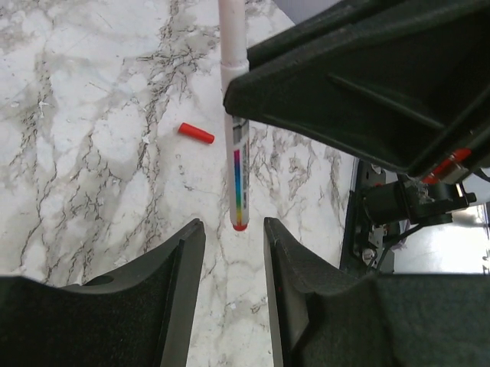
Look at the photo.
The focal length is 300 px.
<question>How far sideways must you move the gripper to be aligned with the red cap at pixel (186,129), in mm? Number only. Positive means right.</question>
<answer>-58</answer>
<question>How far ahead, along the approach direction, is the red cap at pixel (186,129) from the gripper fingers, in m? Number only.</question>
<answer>0.178</answer>
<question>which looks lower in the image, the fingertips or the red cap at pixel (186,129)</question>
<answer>the fingertips</answer>
